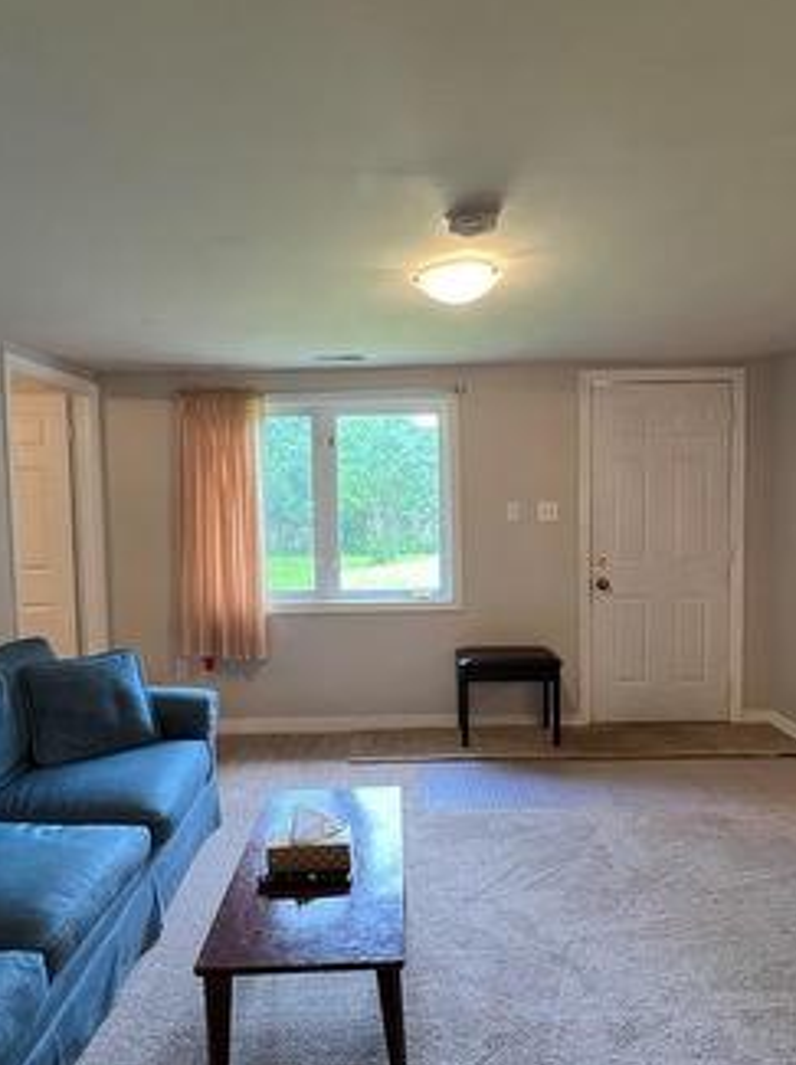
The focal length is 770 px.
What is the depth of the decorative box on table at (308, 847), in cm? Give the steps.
Endpoints: (265, 845), (352, 845)
Actual size ≈ 23.7 cm
Apparent size = 352 - 265 = 87 px
Depth = focal length * actual size / apparent size = 770 * 23.7 / 87 = 209.8 cm
